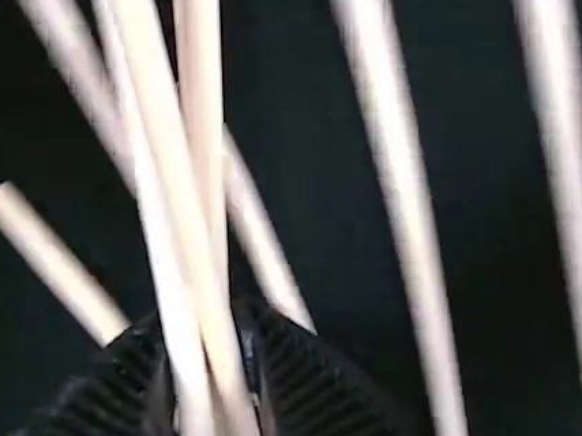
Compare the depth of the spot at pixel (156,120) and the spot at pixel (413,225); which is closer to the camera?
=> spot at pixel (156,120)
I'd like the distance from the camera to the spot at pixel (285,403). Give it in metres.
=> 0.099
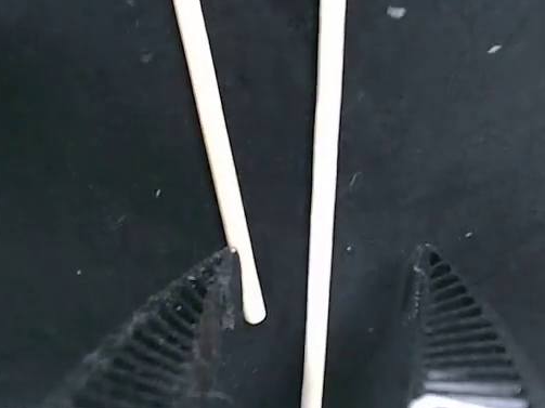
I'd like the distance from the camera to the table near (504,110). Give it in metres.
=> 0.124
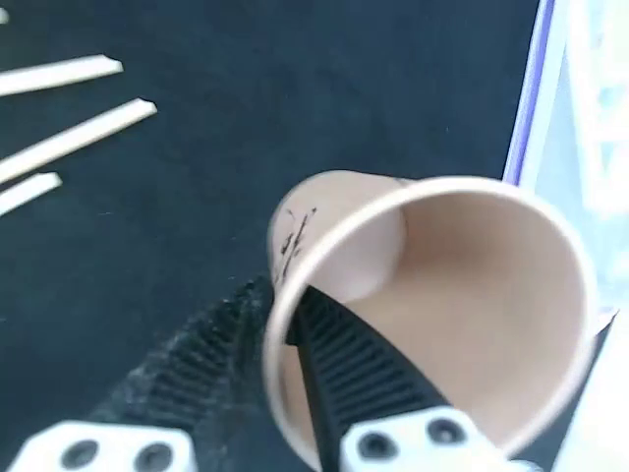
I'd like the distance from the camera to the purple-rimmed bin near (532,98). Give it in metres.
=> 0.256
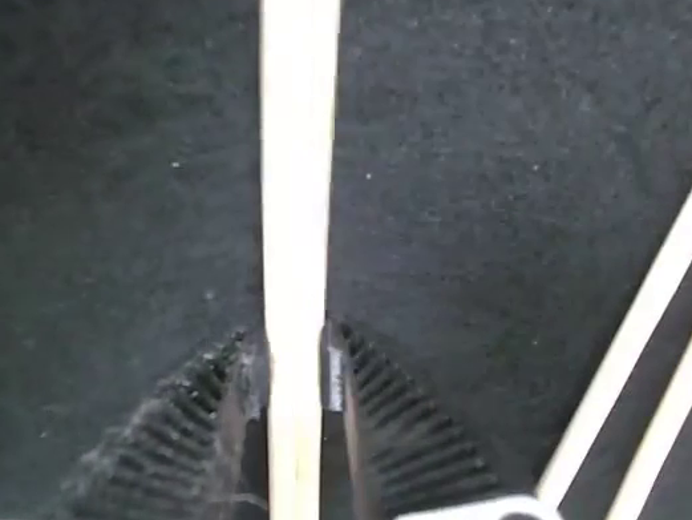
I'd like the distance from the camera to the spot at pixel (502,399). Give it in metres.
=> 0.131
